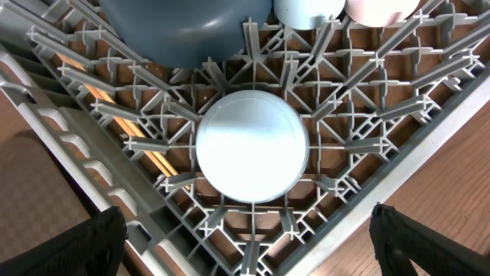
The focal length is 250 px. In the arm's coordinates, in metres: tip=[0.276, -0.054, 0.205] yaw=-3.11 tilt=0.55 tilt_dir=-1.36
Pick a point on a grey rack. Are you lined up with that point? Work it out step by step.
Grey rack: pixel (47, 98)
Where the gripper would land: (259, 192)
Error right in the image ≈ -0.241 m
Error up in the image ≈ 0.098 m
Image right, in the arm's axes = (cos(yaw), sin(yaw)) = (cos(-3.11), sin(-3.11)) = (-1.000, -0.032)
Image up, in the arm's axes = (-sin(yaw), cos(yaw)) = (0.032, -1.000)
Move = error right × image right + error up × image up = -0.241 × (-1.000, -0.032) + 0.098 × (0.032, -1.000) = (0.244, -0.090) m
Goal = tip + move = (0.276, -0.054) + (0.244, -0.090) = (0.520, -0.144) m
Distance to move = √(0.244² + (-0.090)²) = 0.260 m
Lined up (within 0.02 m)? 0.260 ≥ 0.02, so no
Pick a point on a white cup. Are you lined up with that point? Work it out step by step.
White cup: pixel (303, 14)
Where the gripper would land: (259, 192)
Error right in the image ≈ 0.045 m
Error up in the image ≈ 0.174 m
Image right, in the arm's axes = (cos(yaw), sin(yaw)) = (cos(-3.11), sin(-3.11)) = (-1.000, -0.032)
Image up, in the arm's axes = (-sin(yaw), cos(yaw)) = (0.032, -1.000)
Move = error right × image right + error up × image up = 0.045 × (-1.000, -0.032) + 0.174 × (0.032, -1.000) = (-0.039, -0.175) m
Goal = tip + move = (0.276, -0.054) + (-0.039, -0.175) = (0.237, -0.229) m
Distance to move = √((-0.039)² + (-0.175)²) = 0.179 m
Lined up (within 0.02 m)? 0.179 ≥ 0.02, so no
